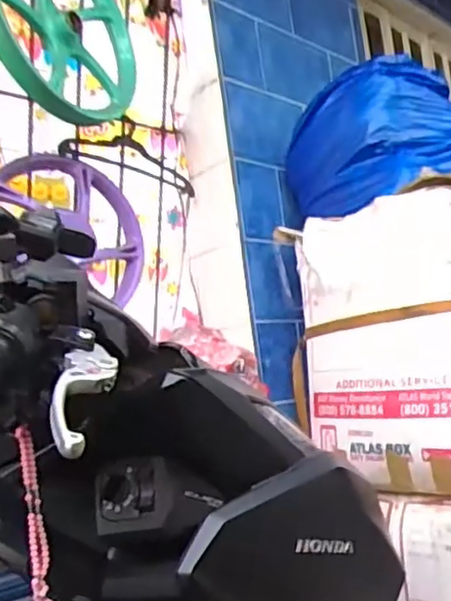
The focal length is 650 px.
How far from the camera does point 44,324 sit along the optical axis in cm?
55.0

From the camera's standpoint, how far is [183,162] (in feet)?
5.451

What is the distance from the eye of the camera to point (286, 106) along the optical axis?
169.3cm

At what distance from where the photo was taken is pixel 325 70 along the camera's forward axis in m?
1.862

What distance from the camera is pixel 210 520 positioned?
1.815 ft

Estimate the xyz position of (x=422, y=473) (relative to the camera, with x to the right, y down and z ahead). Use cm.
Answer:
(38.6, 34.0, 123.3)

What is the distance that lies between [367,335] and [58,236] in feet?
2.921

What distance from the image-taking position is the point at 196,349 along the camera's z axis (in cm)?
144.9

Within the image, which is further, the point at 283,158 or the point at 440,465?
the point at 283,158

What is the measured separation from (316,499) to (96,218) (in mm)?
991

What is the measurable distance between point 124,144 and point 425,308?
774mm

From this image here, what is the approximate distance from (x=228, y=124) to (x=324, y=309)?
1.713 ft

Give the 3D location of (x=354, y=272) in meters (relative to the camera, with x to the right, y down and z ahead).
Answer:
(0.266, -0.058, 1.343)

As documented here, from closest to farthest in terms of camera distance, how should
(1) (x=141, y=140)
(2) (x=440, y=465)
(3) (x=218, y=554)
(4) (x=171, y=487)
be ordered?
(3) (x=218, y=554) → (4) (x=171, y=487) → (2) (x=440, y=465) → (1) (x=141, y=140)

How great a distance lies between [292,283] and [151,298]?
0.380 meters

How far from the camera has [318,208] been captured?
5.261 feet

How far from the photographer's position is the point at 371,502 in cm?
71.5

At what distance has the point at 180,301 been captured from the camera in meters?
1.660

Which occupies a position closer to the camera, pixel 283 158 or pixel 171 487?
pixel 171 487

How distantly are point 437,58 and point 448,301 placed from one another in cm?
157.9

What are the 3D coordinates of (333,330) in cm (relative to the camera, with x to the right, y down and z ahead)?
(23.0, 6.5, 137.5)

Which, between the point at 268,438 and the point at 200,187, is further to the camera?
the point at 200,187

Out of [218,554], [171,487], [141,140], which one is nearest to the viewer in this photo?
[218,554]
